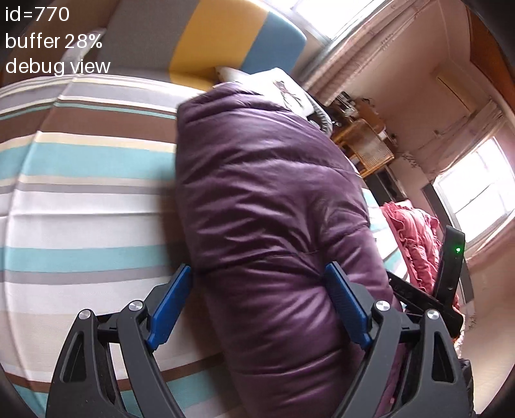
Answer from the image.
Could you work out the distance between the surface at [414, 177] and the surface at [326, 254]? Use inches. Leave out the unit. 107.8
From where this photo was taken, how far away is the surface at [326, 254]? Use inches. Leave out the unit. 4.6
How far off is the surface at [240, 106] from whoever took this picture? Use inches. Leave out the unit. 5.5
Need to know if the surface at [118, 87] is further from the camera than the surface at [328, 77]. nope
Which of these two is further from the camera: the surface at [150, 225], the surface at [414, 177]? surface at [414, 177]
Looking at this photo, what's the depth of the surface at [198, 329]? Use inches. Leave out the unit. 4.6
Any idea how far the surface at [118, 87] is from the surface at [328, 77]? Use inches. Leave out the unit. 62.4
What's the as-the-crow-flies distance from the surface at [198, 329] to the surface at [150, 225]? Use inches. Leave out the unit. 3.3
